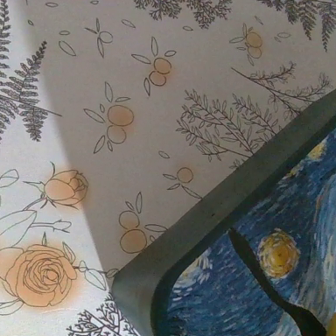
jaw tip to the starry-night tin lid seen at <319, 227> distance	2 in
